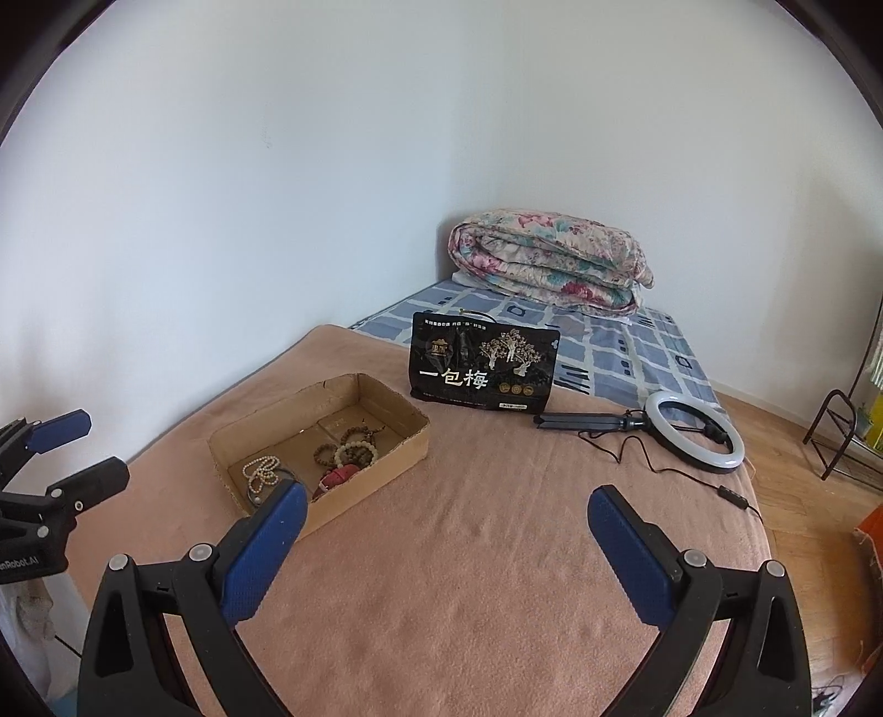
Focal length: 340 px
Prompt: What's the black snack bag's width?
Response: 14.3 centimetres

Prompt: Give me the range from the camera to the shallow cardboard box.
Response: 45.5 centimetres

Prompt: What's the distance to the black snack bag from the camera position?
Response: 54.4 centimetres

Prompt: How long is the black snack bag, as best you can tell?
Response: 23.4 centimetres

